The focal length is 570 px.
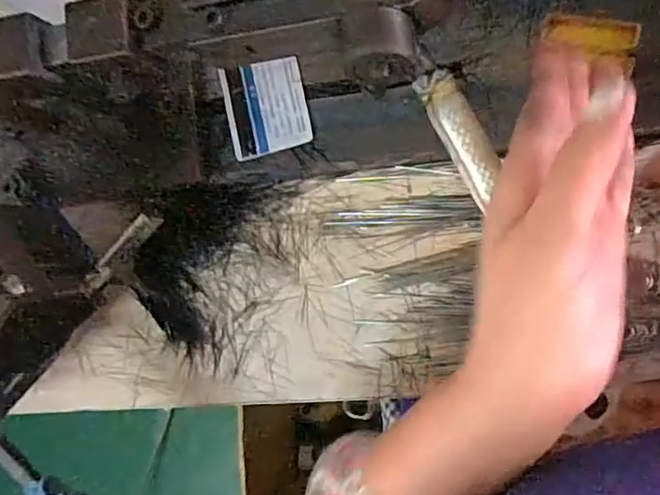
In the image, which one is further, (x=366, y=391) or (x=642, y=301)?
(x=366, y=391)

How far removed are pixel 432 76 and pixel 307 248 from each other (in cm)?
19.9

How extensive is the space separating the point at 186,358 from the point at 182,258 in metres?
0.076

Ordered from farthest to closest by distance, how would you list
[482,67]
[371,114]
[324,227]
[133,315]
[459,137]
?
[133,315]
[324,227]
[371,114]
[482,67]
[459,137]

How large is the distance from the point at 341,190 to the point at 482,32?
0.141 metres

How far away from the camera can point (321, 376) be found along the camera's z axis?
0.409 m

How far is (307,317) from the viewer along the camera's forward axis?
41.6cm

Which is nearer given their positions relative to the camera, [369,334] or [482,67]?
[482,67]

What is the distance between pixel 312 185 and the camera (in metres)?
0.419

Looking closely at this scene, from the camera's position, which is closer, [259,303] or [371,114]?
[371,114]

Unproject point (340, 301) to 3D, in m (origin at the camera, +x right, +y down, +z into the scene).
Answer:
(0.008, 0.038, 0.408)

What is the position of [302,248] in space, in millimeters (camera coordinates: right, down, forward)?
(-18, 1, 419)

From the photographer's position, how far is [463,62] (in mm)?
341

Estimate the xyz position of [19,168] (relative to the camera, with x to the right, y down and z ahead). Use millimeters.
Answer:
(-203, -52, 414)

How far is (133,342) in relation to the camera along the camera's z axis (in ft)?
1.497

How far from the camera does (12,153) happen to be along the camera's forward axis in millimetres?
413

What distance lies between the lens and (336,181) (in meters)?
0.411

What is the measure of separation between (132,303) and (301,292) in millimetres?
135

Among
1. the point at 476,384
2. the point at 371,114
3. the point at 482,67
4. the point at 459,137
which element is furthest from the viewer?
the point at 371,114

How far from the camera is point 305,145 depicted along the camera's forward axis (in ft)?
1.227

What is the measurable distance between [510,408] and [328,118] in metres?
0.229

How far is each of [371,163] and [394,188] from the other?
0.031 metres

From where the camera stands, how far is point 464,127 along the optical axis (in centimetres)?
24.6
